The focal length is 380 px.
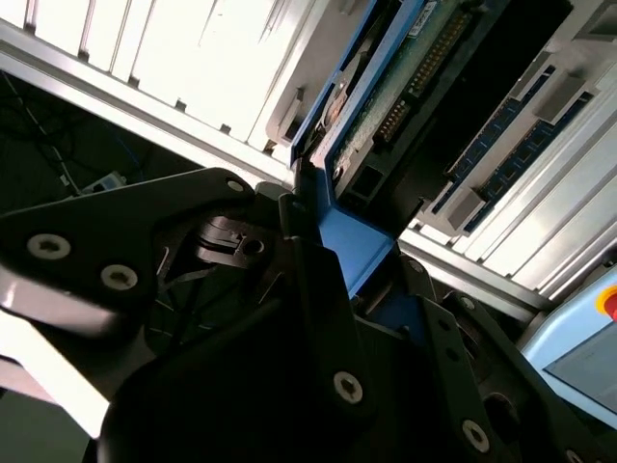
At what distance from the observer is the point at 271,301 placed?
87mm

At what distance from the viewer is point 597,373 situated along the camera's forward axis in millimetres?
421

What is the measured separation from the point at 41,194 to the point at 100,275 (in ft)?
4.808

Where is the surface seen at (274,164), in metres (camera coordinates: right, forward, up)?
(-0.029, 0.337, 0.057)

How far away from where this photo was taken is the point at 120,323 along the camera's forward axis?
0.210 feet

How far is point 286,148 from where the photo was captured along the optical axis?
329mm

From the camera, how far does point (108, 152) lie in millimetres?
1198

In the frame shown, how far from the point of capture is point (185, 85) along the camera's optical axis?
30.5cm

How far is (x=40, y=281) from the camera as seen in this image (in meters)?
0.061

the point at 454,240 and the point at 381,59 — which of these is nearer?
the point at 381,59

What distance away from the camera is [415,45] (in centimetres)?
12.3

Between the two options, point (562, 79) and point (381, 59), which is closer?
point (381, 59)

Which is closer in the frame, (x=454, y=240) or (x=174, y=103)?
(x=174, y=103)

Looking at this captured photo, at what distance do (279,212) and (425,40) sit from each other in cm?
7.0

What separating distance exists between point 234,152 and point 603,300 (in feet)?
1.240

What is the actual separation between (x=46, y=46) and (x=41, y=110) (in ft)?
3.466

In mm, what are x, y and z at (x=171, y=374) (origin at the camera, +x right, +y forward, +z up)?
(-22, 61, -23)

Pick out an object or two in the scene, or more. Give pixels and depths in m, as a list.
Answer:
- disk [386, 106]: 0.125 m
